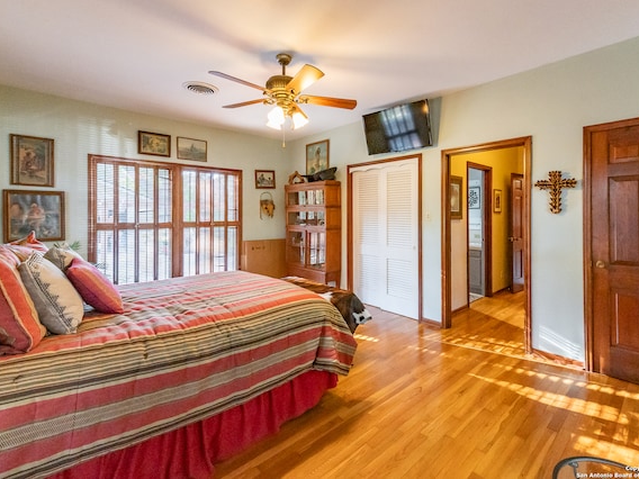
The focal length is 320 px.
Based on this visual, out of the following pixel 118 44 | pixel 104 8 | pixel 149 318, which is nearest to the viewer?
pixel 149 318

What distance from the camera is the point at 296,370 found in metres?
1.93

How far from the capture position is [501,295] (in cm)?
517

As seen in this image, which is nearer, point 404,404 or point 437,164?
point 404,404

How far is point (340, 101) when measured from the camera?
253 centimetres

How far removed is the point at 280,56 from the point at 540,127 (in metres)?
2.36

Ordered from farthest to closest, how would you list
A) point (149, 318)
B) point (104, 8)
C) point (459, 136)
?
point (459, 136), point (104, 8), point (149, 318)

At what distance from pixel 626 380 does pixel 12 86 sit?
20.0ft

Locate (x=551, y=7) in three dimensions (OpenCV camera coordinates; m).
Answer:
(1.47, -1.47, 2.04)

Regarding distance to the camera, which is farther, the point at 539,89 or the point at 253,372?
the point at 539,89

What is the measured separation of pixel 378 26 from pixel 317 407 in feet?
8.70

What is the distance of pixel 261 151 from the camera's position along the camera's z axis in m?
5.16

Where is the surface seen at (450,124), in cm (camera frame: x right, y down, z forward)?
(143, -126, 350)

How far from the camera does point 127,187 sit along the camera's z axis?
3.96 metres

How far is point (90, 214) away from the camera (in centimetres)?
368

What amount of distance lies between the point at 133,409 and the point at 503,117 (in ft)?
12.0

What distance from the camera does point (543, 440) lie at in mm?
1834

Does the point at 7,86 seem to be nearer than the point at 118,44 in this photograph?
No

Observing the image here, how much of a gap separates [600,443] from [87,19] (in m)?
4.07

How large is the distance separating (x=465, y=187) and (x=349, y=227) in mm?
1662

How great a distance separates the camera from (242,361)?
167cm

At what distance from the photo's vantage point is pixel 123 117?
12.7 feet

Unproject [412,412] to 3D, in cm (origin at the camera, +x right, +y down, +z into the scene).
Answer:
(61, 113, 209)
